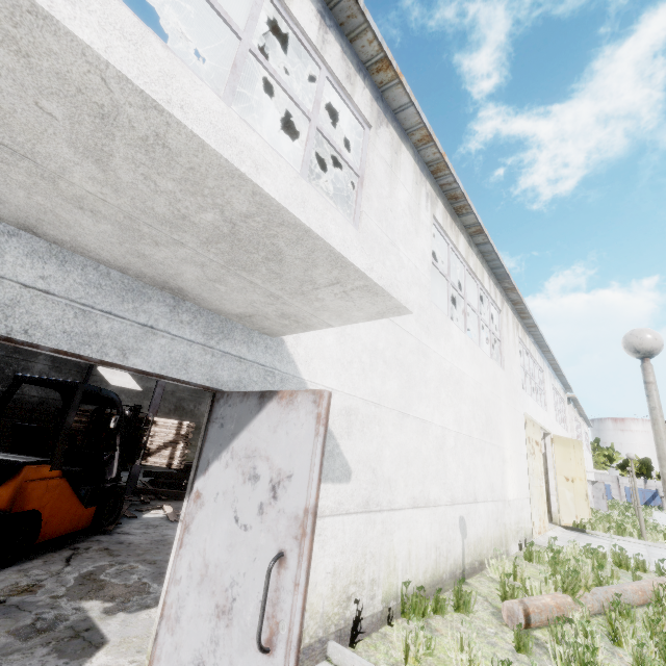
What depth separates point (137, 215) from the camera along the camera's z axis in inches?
64.9

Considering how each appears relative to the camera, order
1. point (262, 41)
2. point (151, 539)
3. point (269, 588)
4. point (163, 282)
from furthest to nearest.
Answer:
point (151, 539) > point (262, 41) > point (163, 282) > point (269, 588)

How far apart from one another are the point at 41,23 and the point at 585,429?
4319cm

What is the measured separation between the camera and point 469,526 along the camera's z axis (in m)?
6.62

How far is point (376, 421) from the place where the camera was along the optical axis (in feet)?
14.8

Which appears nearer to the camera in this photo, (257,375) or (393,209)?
(257,375)

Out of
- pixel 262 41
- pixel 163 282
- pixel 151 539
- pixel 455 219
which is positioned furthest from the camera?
pixel 455 219

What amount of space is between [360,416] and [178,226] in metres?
3.22

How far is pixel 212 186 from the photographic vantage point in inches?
54.8

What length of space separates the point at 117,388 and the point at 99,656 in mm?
16089

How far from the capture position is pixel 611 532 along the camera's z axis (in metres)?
14.1

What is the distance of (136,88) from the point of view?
1.03 meters

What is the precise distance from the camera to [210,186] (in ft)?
4.57

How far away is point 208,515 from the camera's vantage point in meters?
2.27

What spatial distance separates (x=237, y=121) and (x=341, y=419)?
334 centimetres

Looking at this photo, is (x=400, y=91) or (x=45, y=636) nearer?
(x=45, y=636)

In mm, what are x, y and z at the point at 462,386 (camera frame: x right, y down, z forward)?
(2836, 1173, 7289)

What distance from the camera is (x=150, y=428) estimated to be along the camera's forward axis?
700 centimetres

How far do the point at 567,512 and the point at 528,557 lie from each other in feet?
30.8

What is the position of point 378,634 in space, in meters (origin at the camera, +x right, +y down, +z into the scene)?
(0.53, 3.52, 3.89)

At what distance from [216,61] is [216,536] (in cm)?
733

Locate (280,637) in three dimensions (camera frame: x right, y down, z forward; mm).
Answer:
(-258, 1496, 1637)

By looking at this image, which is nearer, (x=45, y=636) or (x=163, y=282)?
(x=163, y=282)
